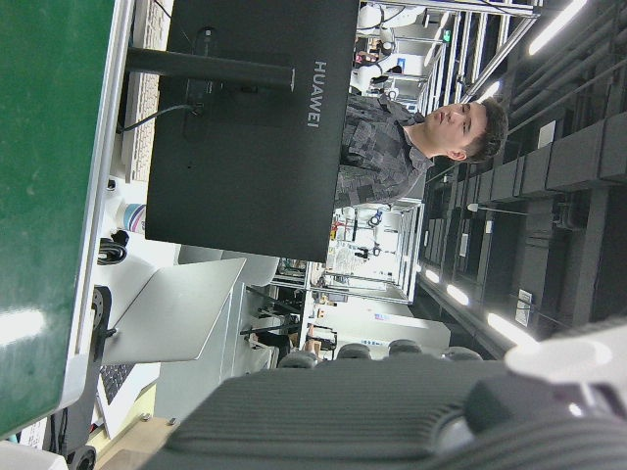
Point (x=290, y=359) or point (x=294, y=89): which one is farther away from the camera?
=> point (x=294, y=89)
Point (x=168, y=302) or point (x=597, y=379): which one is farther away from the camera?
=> point (x=168, y=302)
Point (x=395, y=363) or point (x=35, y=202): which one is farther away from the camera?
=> point (x=35, y=202)
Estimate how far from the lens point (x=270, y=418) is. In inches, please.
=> ~3.7 in
